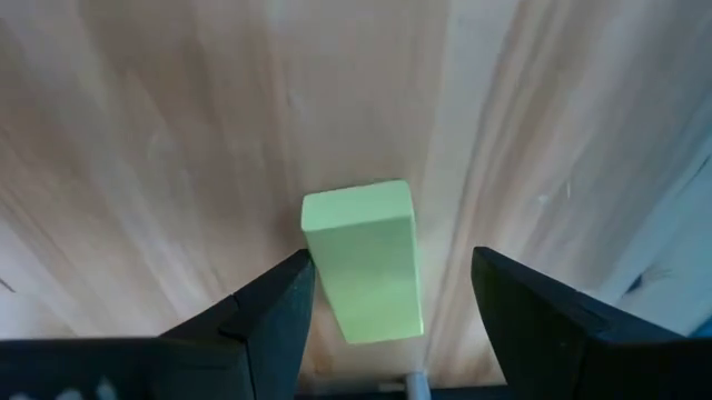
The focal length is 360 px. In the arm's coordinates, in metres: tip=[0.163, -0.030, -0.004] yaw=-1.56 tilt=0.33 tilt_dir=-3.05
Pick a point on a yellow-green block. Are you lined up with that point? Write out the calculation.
Yellow-green block: at (364, 261)
Spot straight below the gripper: (398, 261)
Offset right in the image ~ -0.011 m
Offset up in the image ~ 0.005 m
Image right, in the arm's axes = (cos(yaw), sin(yaw)) = (cos(-1.56), sin(-1.56)) = (0.011, -1.000)
Image up, in the arm's axes = (-sin(yaw), cos(yaw)) = (1.000, 0.011)
Move = offset right * image right + offset up * image up = -0.011 * (0.011, -1.000) + 0.005 * (1.000, 0.011) = (0.005, 0.011) m
New position = tip + move = (0.163, -0.030) + (0.005, 0.011) = (0.168, -0.019) m
Distance to move = sqrt(0.005**2 + 0.011**2) = 0.012 m
Lined up (within 0.02 m)? 0.012 < 0.02, so yes
